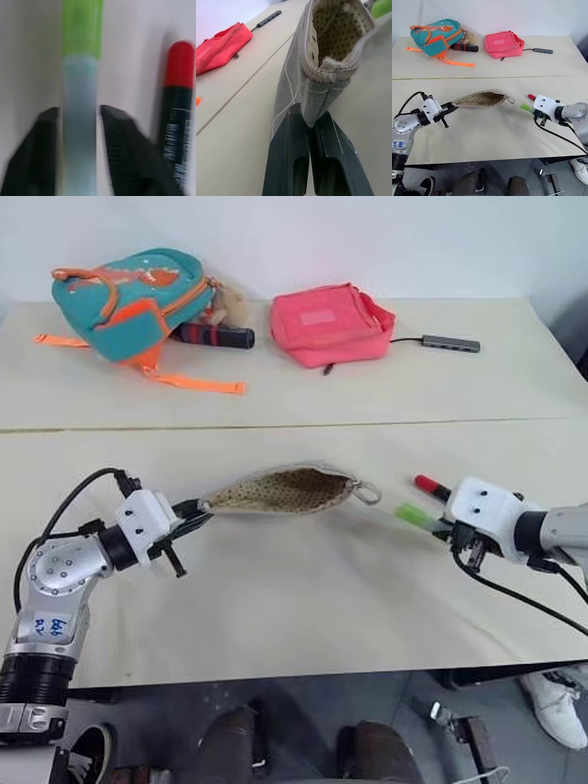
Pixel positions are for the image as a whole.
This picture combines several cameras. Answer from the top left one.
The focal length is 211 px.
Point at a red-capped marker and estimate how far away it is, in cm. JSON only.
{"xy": [179, 106], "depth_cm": 11.8}
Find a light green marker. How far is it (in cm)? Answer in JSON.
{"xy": [81, 74], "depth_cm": 9.0}
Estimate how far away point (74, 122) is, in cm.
9.1
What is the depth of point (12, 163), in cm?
6.7
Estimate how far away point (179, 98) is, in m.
0.119
